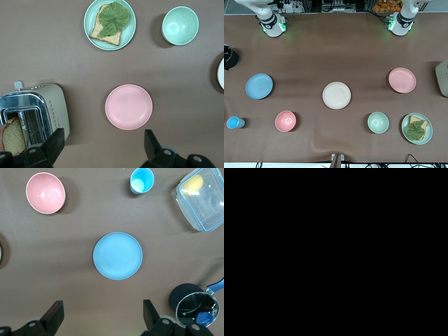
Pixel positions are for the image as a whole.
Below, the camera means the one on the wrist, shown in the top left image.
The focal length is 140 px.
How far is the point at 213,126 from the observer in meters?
0.61

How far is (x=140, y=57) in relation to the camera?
56.2 cm

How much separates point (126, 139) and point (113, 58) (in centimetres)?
36.6

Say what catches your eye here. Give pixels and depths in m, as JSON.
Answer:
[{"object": "pale pink plate", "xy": [129, 106], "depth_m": 0.589}]

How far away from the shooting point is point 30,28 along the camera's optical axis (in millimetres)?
539

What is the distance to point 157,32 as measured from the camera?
0.55 m

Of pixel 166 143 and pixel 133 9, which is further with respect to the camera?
pixel 166 143

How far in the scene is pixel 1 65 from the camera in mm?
556

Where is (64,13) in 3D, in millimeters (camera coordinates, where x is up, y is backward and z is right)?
(287, -533, -194)

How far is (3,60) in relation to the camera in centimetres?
55.4

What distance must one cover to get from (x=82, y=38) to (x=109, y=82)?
0.21 m

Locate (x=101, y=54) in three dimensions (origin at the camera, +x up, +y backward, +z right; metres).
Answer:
(0.128, -0.558, -0.046)

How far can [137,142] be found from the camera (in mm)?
616

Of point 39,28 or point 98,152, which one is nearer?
point 39,28

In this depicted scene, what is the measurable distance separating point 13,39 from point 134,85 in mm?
527

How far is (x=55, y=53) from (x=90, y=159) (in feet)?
1.63

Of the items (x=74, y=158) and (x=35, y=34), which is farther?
(x=74, y=158)

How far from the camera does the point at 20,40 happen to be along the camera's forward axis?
544 millimetres
